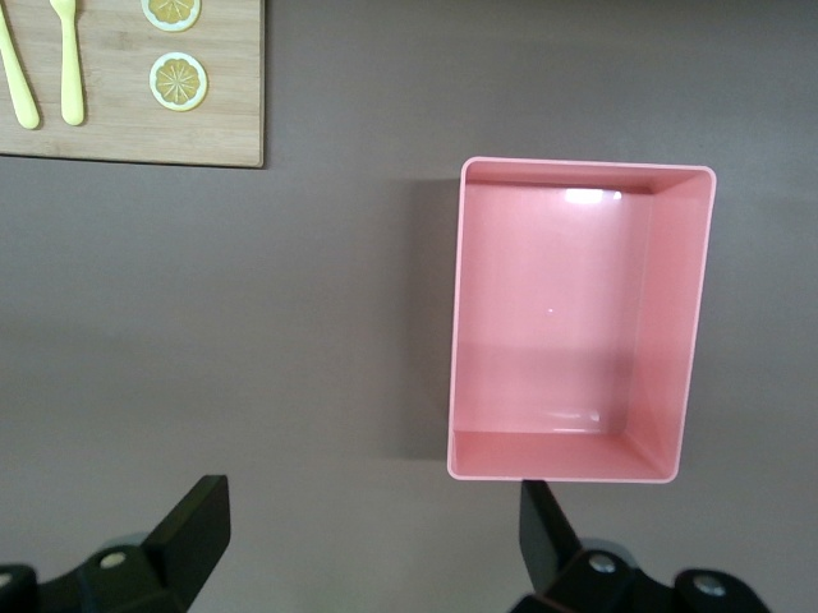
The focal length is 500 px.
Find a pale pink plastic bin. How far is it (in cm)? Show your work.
Pixel: (580, 254)
Edges: (455, 316), (695, 328)
Size in the image = √((695 − 455)² + (328 − 316)²) = 240 px
Real size ≈ 24.8 cm
Depth = focal length × real size / size in the image = 500 × 24.8 / 240 = 51.7 cm
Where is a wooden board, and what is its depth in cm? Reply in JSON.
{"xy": [129, 128], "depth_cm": 52.8}
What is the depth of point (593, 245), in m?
0.563
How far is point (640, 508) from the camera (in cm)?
61.8
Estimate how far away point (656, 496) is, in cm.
61.5
